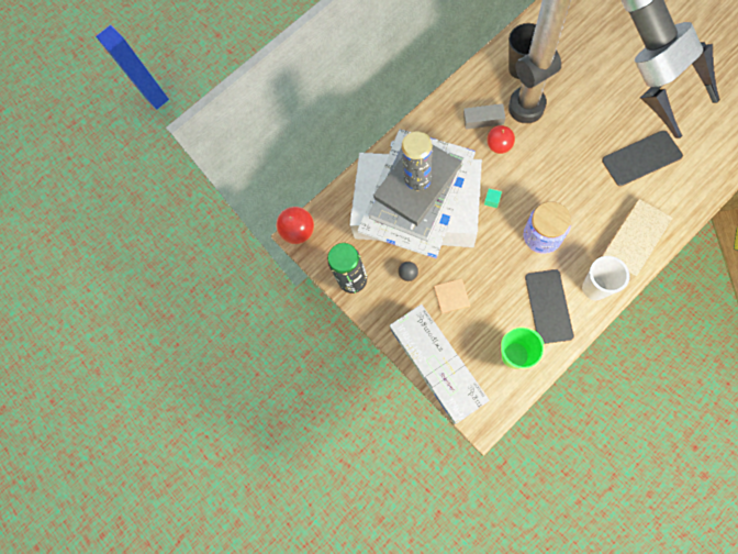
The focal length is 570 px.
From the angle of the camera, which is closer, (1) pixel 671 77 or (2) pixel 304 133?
(1) pixel 671 77

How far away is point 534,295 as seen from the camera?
1.151 meters

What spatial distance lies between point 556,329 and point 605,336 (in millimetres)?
1025

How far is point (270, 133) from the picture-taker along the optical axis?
1369 mm

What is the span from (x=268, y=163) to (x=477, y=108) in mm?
537

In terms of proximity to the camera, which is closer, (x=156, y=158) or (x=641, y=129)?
(x=641, y=129)

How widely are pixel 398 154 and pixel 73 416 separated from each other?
5.561 feet

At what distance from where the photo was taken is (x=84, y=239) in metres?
2.345

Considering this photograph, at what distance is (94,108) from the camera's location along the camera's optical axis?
2523 millimetres

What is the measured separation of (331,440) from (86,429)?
2.972 feet

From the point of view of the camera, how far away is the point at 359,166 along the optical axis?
1.193 meters

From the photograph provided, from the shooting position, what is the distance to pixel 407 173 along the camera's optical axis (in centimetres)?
104.2

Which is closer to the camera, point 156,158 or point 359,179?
point 359,179

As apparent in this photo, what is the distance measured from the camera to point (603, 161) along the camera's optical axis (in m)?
1.220

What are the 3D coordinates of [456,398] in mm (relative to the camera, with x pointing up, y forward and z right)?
(-224, 1051, 162)

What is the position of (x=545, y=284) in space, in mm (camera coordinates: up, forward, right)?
(-15, 1156, 361)

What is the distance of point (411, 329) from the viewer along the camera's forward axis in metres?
1.096
